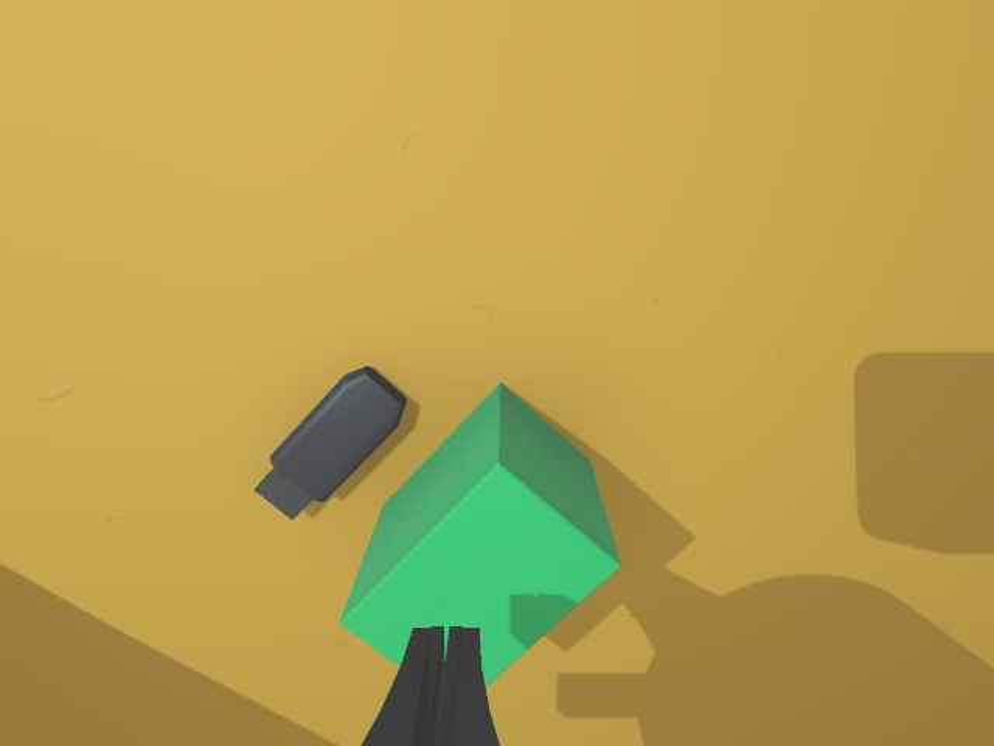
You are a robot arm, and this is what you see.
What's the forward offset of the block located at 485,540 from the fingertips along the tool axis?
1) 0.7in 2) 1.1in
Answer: 2)
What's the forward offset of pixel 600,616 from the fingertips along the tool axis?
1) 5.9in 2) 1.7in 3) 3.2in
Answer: 3)
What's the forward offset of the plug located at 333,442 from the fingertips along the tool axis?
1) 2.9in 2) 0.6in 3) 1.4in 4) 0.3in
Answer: 1)
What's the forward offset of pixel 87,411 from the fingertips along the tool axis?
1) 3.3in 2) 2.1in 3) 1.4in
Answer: 1)
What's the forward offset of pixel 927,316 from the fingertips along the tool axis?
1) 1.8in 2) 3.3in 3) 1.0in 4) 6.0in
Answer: 2)
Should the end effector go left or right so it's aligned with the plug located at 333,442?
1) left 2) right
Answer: 1)
